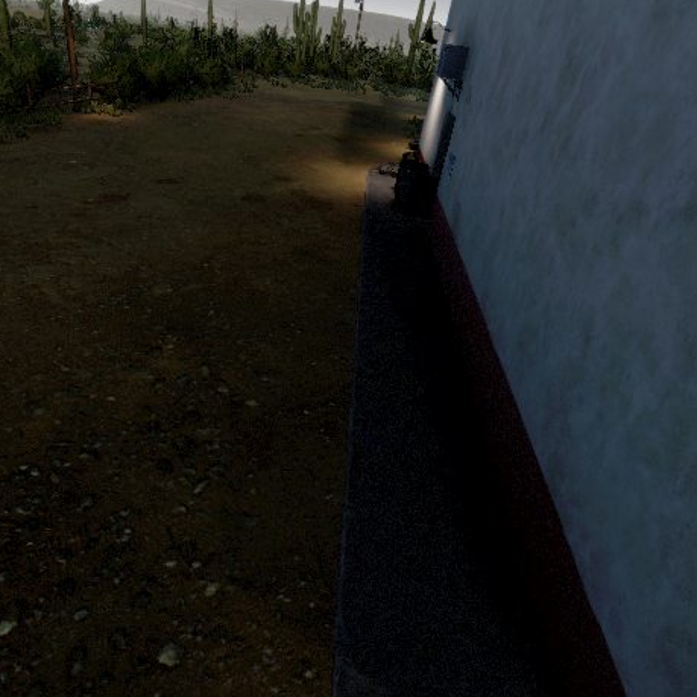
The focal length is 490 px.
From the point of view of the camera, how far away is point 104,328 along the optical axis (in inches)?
216

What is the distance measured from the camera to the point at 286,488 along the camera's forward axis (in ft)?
13.7

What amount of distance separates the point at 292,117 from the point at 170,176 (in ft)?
33.0

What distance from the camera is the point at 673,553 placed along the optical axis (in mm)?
2373

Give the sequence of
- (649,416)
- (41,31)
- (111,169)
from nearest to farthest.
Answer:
(649,416) → (111,169) → (41,31)

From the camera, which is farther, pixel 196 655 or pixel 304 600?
pixel 304 600

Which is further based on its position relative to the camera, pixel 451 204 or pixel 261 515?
pixel 451 204

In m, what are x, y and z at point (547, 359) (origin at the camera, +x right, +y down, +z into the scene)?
(1.51, 0.06, 3.85)

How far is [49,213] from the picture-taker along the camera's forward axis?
787 cm

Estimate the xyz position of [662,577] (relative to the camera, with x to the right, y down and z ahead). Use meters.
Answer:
(1.42, 1.03, 2.42)

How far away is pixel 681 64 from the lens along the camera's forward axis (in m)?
2.71

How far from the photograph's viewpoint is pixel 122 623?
3125 millimetres

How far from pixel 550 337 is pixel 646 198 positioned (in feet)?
4.13

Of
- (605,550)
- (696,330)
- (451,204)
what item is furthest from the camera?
(451,204)

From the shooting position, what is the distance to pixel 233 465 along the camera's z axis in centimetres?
425

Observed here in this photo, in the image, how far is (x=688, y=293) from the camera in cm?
246

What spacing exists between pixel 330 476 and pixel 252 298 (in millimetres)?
3152

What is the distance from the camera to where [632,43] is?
3.23 m

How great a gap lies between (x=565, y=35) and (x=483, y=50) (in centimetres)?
357

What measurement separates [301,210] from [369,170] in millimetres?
4295

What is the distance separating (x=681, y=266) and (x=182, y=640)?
11.6 feet

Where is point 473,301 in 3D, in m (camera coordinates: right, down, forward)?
(1.50, -0.60, 6.01)

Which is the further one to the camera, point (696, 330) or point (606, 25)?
point (606, 25)
